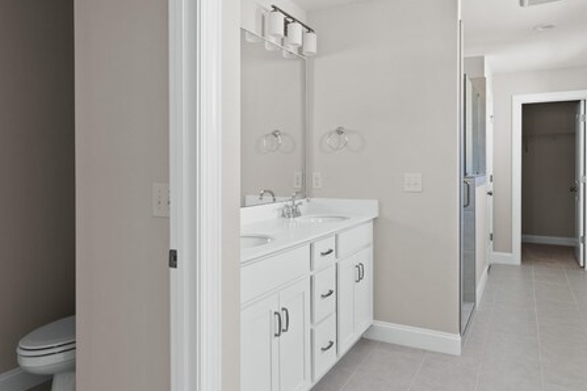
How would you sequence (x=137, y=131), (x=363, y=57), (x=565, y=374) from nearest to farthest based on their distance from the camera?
(x=137, y=131), (x=565, y=374), (x=363, y=57)

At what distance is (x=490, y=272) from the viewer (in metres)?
4.87

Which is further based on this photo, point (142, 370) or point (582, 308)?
point (582, 308)

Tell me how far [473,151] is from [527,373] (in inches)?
67.8

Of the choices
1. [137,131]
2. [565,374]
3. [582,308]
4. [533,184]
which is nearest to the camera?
[137,131]

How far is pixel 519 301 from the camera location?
382 centimetres

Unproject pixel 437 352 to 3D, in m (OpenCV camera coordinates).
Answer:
(0.94, 1.01, 2.85)

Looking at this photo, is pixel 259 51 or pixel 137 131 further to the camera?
pixel 259 51

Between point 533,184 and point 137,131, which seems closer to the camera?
point 137,131

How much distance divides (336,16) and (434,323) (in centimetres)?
226

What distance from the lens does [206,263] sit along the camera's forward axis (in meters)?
1.39

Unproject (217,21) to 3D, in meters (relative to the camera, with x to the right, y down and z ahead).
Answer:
(-0.24, -0.56, 1.38)

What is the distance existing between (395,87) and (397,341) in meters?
1.74

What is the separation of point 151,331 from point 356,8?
99.0 inches

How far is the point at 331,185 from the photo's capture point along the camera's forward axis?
321 centimetres

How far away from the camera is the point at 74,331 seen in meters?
2.27

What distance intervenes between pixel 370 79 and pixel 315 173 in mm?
794

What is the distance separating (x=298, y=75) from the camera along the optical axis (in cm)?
315

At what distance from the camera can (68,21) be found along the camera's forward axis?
8.92 feet

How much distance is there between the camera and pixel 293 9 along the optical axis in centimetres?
310

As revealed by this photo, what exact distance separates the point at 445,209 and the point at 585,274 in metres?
2.97

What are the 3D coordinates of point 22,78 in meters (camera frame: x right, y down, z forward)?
(-1.51, -0.66, 2.51)

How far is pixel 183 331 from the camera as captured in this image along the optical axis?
4.62ft
